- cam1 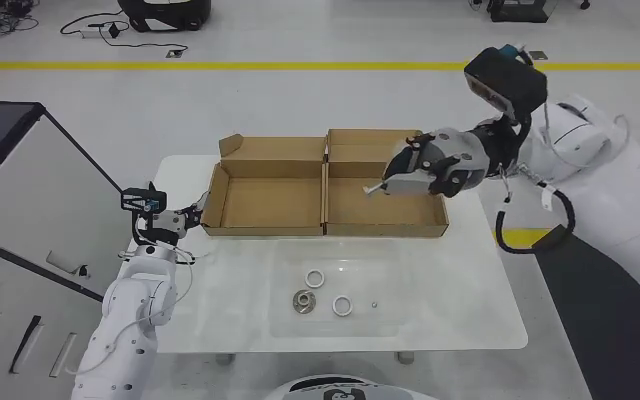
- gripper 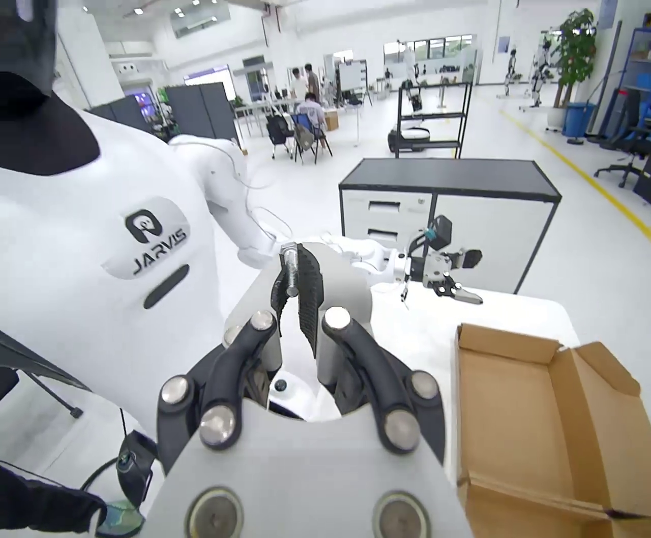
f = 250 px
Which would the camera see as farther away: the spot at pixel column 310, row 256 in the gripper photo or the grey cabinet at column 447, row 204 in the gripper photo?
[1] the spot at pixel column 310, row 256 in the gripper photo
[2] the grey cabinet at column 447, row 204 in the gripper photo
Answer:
[2]
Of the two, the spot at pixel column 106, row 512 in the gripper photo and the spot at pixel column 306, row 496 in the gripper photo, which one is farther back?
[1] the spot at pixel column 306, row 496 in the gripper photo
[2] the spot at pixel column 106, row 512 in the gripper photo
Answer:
[2]
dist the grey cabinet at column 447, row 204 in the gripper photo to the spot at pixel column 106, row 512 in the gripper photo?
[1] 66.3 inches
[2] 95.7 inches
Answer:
[1]
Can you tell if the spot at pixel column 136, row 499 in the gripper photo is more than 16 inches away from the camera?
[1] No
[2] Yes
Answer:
[2]
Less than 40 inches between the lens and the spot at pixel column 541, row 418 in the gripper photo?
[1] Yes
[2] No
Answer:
[1]
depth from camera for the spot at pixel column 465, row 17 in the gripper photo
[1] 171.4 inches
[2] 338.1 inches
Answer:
[1]
